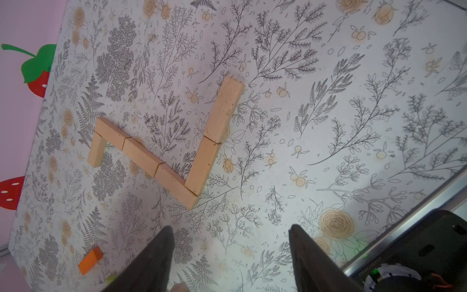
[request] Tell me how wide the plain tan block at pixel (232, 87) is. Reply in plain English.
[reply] About 0.032 meters.
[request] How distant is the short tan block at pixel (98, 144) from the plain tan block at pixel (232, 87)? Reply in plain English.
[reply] I'd say 0.322 meters.
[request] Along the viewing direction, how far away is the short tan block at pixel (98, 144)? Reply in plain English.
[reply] 0.354 meters, roughly.
